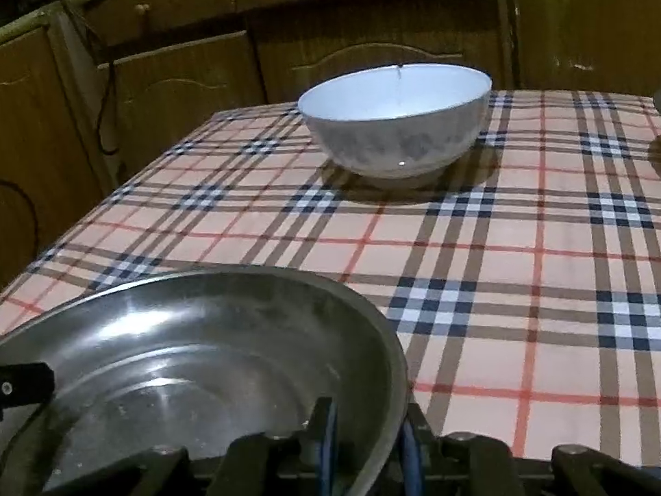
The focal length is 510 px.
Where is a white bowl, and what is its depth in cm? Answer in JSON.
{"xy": [394, 120], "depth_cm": 26.9}
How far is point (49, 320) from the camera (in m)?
0.207
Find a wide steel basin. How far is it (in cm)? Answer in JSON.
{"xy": [168, 353], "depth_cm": 21.3}
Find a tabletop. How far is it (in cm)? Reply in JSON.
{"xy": [599, 332], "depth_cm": 20.8}
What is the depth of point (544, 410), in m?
0.183
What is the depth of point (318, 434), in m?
0.109
